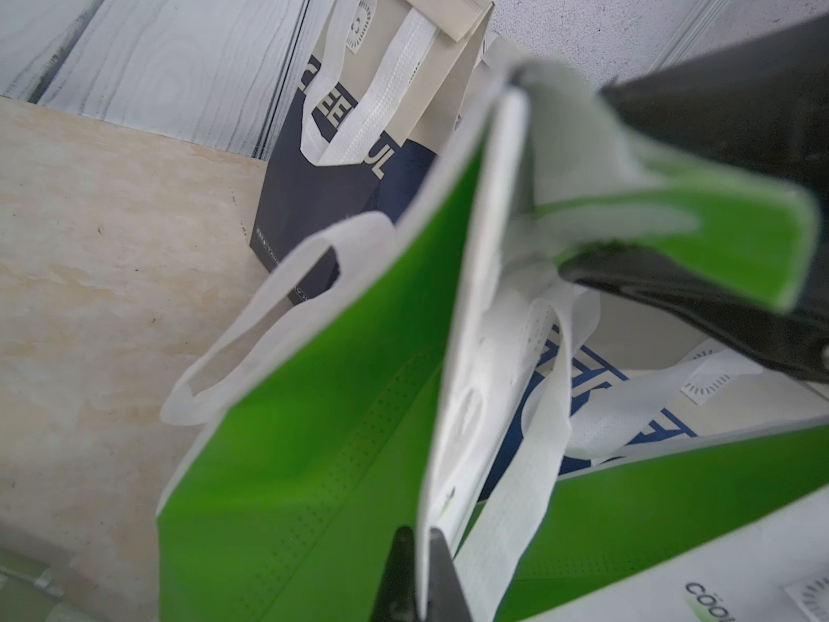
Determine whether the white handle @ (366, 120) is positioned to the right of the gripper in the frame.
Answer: no
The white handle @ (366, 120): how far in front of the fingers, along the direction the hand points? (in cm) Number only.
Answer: 21
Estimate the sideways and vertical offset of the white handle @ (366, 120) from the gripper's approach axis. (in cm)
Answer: left: 3, up: 10
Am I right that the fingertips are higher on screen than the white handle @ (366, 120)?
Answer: no
